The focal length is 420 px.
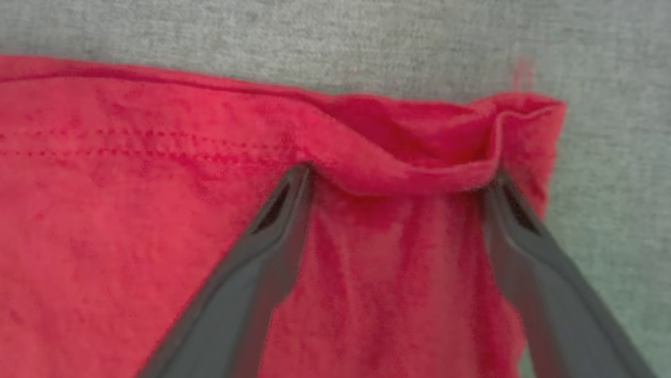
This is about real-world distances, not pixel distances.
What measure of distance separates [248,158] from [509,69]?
2.99 inches

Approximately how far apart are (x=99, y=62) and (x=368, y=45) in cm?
7.9

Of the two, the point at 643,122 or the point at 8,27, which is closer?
the point at 643,122

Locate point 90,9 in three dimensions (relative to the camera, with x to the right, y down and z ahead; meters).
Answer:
(-0.074, -0.054, 0.129)

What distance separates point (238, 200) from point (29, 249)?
62 millimetres

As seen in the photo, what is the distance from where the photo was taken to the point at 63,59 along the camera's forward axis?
0.414 ft

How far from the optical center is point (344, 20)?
11.4cm

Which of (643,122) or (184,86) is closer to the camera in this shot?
(643,122)

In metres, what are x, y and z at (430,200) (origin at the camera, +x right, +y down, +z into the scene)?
(0.025, 0.003, 0.107)

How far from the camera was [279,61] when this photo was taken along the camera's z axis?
0.117 meters

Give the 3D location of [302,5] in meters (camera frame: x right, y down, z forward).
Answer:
(-0.010, -0.053, 0.117)

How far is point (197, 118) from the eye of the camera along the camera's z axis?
12.1 centimetres

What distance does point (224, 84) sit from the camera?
12.0 centimetres

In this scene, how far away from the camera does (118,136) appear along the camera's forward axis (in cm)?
12.4

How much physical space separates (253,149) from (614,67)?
0.101 metres

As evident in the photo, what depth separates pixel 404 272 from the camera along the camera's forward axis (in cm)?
10.9

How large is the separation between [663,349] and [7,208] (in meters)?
0.184

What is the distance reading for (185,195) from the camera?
0.120 metres

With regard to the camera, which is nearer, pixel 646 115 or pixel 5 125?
pixel 646 115

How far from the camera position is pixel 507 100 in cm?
10.4

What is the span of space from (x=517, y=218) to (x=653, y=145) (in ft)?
0.166
